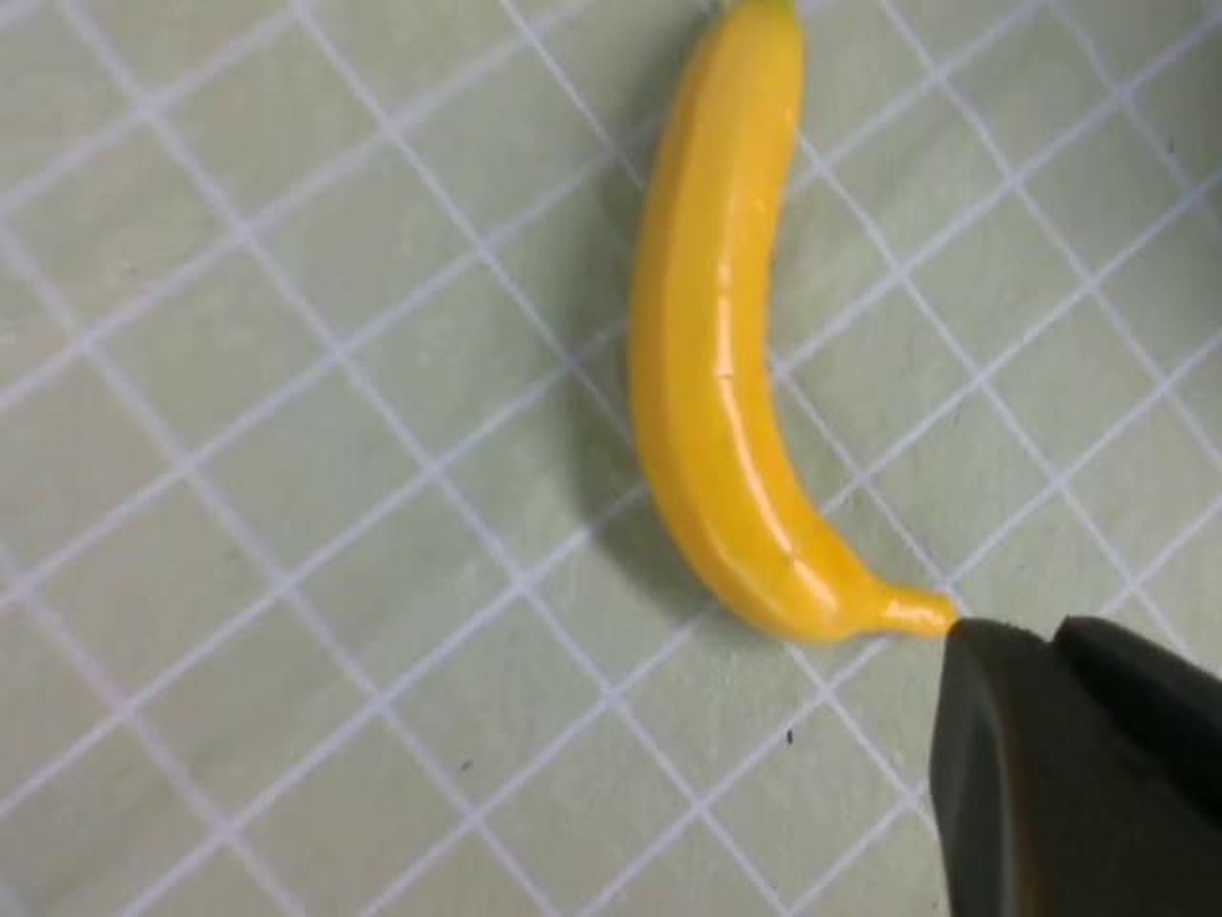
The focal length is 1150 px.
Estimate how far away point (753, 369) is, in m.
0.295
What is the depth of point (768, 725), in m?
0.326
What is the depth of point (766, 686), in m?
0.327
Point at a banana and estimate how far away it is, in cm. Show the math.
Position in the image: (736, 511)
Edge pixels: (678, 86), (825, 640)
Size in the image = sqrt((825 - 678)^2 + (640 - 86)^2) = 573 px
Physical size: about 15.3 cm
Depth = focal length * physical size / size in the image = 1150 * 15.3 / 573 = 30.7 cm
